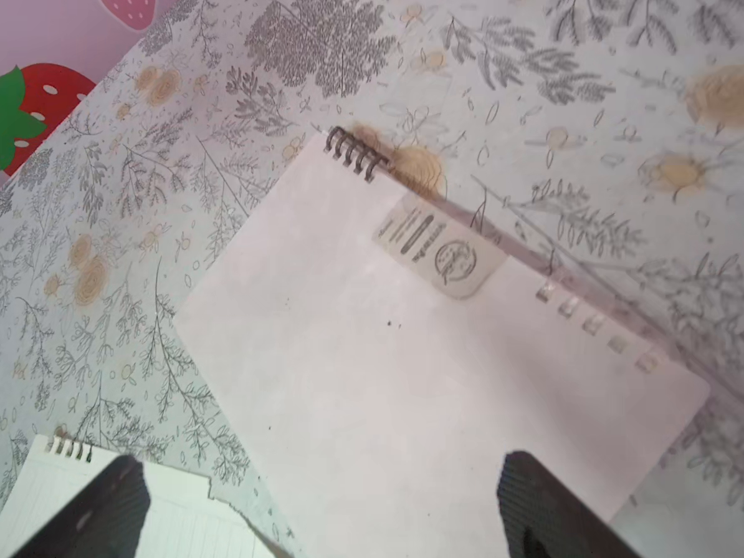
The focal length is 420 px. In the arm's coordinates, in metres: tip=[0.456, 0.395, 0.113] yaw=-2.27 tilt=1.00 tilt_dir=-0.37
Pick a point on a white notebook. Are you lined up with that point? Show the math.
White notebook: at (382, 386)
Going straight down, the gripper lands at: (429, 475)
Gap right in the picture ≈ -0.018 m
Gap up in the picture ≈ 0.036 m
Picture right, in the arm's axes = (cos(yaw), sin(yaw)) = (cos(-2.27), sin(-2.27)) = (-0.644, -0.765)
Picture up, in the arm's axes = (-sin(yaw), cos(yaw)) = (0.765, -0.644)
Move = gap right × picture right + gap up × picture up = -0.018 × (-0.644, -0.765) + 0.036 × (0.765, -0.644) = (0.039, -0.009) m
Goal = tip + move = (0.456, 0.395) + (0.039, -0.009) = (0.495, 0.386) m
Length of the move = √(0.039² + (-0.009)²) = 0.040 m
Lined up (within 0.02 m)? 0.040 ≥ 0.02, so no
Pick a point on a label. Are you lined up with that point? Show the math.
Label: at (420, 235)
Going straight down, the gripper lands at: (429, 475)
Gap right in the picture ≈ 0.007 m (as if seen from straight overhead; perspective puts the point's pixel left of the landing spot)
Gap up in the picture ≈ 0.104 m
Picture right, in the arm's axes = (cos(yaw), sin(yaw)) = (cos(-2.27), sin(-2.27)) = (-0.644, -0.765)
Picture up, in the arm's axes = (-sin(yaw), cos(yaw)) = (0.765, -0.644)
Move = gap right × picture right + gap up × picture up = 0.007 × (-0.644, -0.765) + 0.104 × (0.765, -0.644) = (0.075, -0.072) m
Goal = tip + move = (0.456, 0.395) + (0.075, -0.072) = (0.531, 0.323) m
Length of the move = √(0.075² + (-0.072)²) = 0.104 m
Lined up (within 0.02 m)? 0.104 ≥ 0.02, so no
